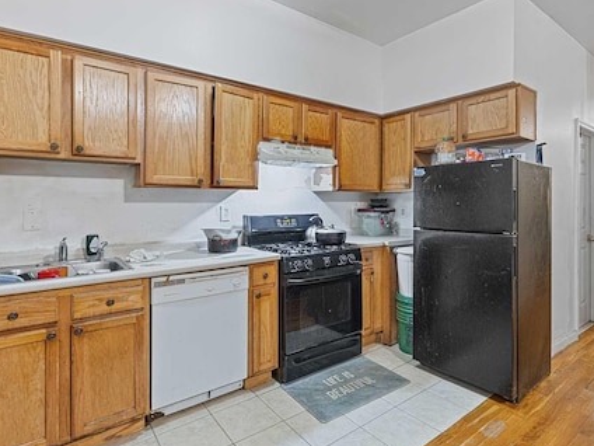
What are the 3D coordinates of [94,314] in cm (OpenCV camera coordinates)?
(-108, 48, 201)

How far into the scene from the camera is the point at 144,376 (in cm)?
219

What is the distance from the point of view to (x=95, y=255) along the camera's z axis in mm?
2442

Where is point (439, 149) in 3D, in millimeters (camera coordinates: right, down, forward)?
(1267, -660, 3156)

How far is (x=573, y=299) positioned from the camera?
338 cm

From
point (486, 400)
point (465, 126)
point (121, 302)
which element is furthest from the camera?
point (465, 126)

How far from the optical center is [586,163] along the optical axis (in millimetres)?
3910

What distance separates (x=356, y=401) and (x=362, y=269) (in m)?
1.04

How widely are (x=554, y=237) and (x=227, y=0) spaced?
3.31 metres

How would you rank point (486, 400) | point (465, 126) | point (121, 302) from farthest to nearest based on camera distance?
1. point (465, 126)
2. point (486, 400)
3. point (121, 302)

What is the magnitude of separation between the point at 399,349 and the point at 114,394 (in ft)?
7.53

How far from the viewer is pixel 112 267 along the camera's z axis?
2.37 m

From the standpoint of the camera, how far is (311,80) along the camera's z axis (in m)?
3.18

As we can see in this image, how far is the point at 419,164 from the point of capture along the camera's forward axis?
3.51 meters

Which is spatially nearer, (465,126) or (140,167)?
(140,167)

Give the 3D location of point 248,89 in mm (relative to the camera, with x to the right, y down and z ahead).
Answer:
(-380, -1069, 2844)

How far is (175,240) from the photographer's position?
286 centimetres

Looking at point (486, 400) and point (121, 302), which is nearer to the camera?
point (121, 302)

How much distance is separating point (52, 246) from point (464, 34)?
11.4ft

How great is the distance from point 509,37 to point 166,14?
250 centimetres

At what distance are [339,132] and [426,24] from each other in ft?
4.09

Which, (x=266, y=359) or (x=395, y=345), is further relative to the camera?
(x=395, y=345)

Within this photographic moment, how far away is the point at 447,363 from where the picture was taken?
108 inches
